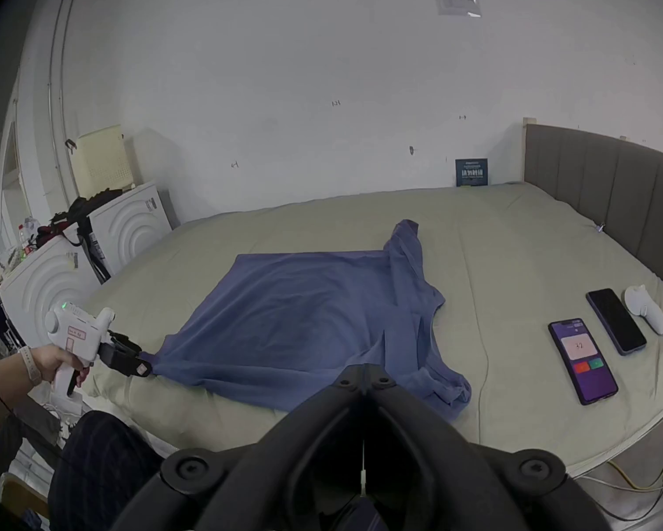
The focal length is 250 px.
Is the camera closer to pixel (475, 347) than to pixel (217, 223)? Yes.
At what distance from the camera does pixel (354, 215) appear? 91.6 centimetres.
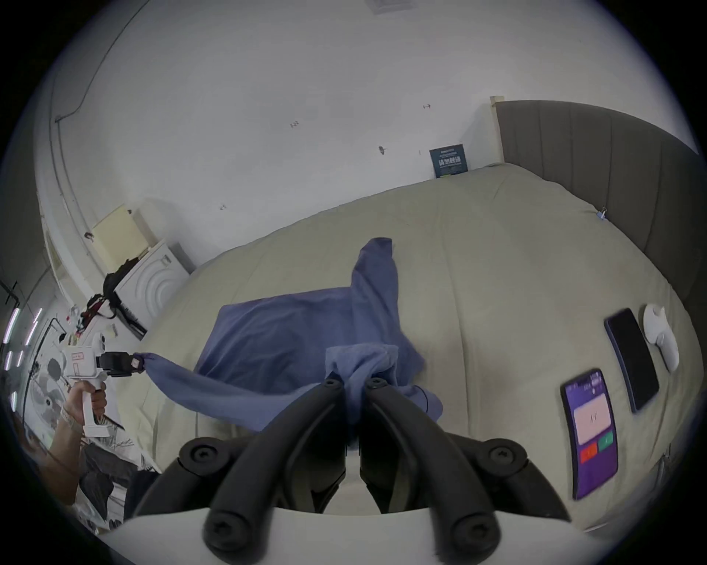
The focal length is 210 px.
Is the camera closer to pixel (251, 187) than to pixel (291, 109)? No.
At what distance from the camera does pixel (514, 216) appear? 40.5 centimetres.
